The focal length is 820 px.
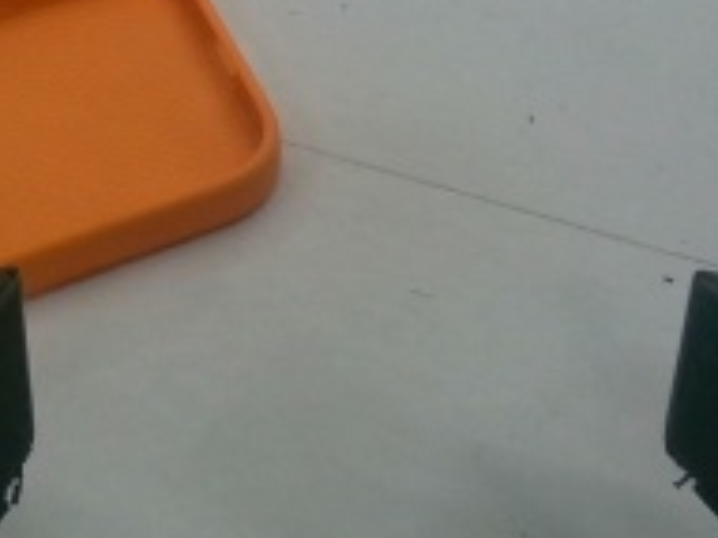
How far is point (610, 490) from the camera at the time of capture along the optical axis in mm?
126

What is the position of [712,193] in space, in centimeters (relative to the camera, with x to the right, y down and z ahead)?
(6.4, -1.4, 15.8)

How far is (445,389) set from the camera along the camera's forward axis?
0.438 feet

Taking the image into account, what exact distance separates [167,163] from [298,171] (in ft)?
0.083

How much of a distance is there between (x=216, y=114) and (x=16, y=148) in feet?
0.131

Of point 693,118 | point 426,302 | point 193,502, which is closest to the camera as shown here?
point 193,502

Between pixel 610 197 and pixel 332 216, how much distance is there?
0.169 feet

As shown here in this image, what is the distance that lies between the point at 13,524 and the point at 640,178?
0.411 ft

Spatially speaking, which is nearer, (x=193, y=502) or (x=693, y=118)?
(x=193, y=502)

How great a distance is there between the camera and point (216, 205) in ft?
0.471

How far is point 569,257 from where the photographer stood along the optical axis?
5.85 inches

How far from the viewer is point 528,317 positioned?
14.1 centimetres

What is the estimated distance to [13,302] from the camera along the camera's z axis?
0.284 ft

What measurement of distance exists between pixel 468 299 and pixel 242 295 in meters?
0.039

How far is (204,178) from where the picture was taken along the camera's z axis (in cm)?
15.2

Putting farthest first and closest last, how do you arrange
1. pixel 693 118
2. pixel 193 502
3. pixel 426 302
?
pixel 693 118 → pixel 426 302 → pixel 193 502

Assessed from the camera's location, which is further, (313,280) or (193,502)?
(313,280)

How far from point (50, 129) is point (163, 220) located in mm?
38

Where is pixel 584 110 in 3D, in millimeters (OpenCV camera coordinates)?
(44, -31, 168)

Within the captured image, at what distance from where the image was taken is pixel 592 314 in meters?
0.142

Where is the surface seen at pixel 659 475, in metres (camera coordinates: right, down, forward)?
(0.045, 0.031, 0.127)

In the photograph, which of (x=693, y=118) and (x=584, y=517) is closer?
(x=584, y=517)

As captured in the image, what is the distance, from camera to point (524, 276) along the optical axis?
0.478 ft
